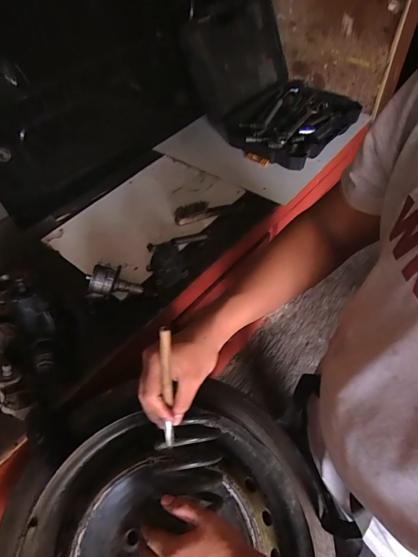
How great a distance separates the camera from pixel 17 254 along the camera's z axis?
0.993m

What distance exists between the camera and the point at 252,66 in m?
1.167

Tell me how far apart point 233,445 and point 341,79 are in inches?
51.51

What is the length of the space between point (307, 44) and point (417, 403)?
1.396 metres

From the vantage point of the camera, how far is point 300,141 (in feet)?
3.617

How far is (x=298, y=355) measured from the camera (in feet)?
4.635

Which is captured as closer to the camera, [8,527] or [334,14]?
[8,527]

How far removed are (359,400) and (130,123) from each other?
3.600 ft

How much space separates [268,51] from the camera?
47.48 inches

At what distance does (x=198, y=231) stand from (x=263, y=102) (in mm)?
609

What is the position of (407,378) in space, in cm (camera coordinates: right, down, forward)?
(15.5, 7.8, 25.7)

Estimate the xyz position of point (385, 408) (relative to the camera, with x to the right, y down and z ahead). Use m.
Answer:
(0.153, 0.112, 0.284)

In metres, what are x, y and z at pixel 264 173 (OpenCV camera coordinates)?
(0.182, -0.339, 1.092)

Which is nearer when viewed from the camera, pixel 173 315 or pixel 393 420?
pixel 393 420

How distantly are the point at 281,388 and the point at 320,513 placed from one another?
2.439 ft

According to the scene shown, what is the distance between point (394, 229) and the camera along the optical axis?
26.4 cm

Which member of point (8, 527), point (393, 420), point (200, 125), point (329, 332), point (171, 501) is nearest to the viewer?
point (393, 420)

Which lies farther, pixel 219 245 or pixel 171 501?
pixel 219 245

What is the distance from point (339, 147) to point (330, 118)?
108 mm

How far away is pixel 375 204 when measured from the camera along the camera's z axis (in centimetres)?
31.4

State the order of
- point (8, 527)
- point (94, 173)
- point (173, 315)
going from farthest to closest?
point (94, 173) → point (173, 315) → point (8, 527)

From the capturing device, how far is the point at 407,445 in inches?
10.32

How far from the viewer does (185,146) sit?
1.208 m
